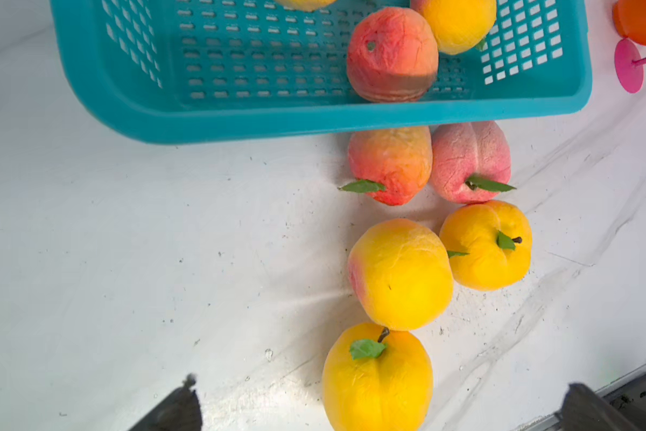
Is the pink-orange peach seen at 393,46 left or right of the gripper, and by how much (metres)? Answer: right: 0.017
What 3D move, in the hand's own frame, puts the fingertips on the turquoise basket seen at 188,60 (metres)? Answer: left: 0.125, up: 0.052, forward: 0.200
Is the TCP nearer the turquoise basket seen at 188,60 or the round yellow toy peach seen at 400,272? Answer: round yellow toy peach
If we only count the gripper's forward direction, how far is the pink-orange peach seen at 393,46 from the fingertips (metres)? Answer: 0.209
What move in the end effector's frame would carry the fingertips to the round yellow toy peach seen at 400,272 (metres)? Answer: right: 0.021, down: 0.065, forward: 0.132
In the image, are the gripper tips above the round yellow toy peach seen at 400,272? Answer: no
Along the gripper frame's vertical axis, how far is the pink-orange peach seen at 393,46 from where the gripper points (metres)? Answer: up: 0.059
